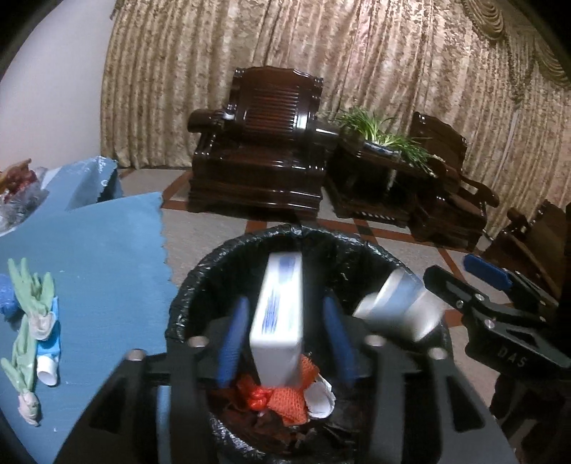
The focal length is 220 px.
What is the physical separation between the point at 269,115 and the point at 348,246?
4.970 feet

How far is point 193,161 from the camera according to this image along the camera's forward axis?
1.115 metres

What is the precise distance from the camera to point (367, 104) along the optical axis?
150.5cm

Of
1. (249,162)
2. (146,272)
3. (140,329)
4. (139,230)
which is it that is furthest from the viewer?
(249,162)

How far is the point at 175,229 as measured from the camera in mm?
1128

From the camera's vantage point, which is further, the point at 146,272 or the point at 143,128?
the point at 143,128

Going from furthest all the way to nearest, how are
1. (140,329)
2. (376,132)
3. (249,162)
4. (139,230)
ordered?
(376,132), (249,162), (139,230), (140,329)

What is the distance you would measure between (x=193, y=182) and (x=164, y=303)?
3.644ft

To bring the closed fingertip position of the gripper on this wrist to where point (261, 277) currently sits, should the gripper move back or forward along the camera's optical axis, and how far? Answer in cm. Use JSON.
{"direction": "forward", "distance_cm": 19.6}

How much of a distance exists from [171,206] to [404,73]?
7.313 feet

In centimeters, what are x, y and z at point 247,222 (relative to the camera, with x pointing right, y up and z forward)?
(-22.8, 12.0, 128.3)

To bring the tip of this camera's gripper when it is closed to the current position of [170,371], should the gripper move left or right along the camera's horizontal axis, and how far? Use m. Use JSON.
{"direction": "left", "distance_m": 0.039}

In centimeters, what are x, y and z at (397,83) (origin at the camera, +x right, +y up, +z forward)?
(99.6, 141.2, 136.2)

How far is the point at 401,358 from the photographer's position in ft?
0.207

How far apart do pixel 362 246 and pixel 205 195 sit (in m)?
1.112

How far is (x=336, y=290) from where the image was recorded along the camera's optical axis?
0.360 m

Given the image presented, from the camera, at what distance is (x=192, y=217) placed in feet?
4.070

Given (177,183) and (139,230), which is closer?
(139,230)

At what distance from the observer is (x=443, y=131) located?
1476mm

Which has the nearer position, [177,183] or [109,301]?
[109,301]

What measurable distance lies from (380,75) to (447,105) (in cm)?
83.6

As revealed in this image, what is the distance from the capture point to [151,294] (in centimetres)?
23.8

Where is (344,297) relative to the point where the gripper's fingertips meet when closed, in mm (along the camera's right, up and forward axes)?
(103, -60, 231)

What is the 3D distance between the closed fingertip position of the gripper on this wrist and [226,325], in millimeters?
49

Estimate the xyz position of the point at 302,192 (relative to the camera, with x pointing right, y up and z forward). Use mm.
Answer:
(93, 283, 1211)

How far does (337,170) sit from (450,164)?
1.211m

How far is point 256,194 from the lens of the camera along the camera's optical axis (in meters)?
1.217
